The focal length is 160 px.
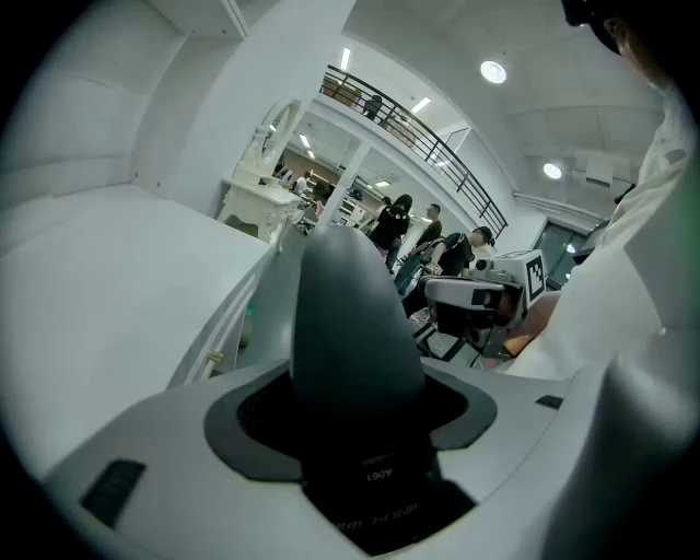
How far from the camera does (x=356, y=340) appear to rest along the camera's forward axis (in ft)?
0.240

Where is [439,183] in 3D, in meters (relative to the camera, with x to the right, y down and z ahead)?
(2.321, -2.554, 3.627)

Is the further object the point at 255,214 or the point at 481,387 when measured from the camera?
the point at 255,214

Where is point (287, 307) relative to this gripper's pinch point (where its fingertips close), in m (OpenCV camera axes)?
(-0.547, 0.178, 1.243)

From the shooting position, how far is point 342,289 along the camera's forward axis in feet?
0.297

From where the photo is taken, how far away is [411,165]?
11.087ft

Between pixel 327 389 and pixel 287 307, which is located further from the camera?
pixel 287 307

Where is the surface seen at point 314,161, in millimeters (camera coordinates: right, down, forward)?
(-1171, -3953, 4681)

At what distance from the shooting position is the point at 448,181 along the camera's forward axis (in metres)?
3.792

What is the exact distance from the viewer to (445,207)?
423.7cm

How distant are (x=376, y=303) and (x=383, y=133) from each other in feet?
14.223

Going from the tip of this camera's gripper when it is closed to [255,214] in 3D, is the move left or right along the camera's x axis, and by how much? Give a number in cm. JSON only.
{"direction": "left", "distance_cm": 64.3}

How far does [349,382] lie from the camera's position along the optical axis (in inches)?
2.59

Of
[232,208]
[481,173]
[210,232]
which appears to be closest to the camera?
[210,232]

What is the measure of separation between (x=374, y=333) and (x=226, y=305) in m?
0.241

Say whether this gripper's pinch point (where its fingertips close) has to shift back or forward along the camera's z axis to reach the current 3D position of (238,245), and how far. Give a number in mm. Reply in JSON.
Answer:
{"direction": "forward", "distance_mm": 221}

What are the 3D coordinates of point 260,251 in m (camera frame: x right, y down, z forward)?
(-0.211, -0.071, 0.360)

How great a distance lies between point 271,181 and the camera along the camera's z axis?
133.2 cm

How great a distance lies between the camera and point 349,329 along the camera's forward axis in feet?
0.250

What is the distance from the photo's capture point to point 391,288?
0.314ft

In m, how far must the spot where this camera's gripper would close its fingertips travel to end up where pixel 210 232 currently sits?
0.421

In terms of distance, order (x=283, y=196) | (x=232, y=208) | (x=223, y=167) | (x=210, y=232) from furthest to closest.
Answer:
(x=283, y=196) > (x=232, y=208) > (x=223, y=167) > (x=210, y=232)

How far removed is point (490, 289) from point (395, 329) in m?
0.154

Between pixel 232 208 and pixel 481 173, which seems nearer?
pixel 232 208

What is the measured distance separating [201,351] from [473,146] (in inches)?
257.06

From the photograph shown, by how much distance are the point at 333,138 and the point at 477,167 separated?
4305 millimetres

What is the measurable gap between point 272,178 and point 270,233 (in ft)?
2.196
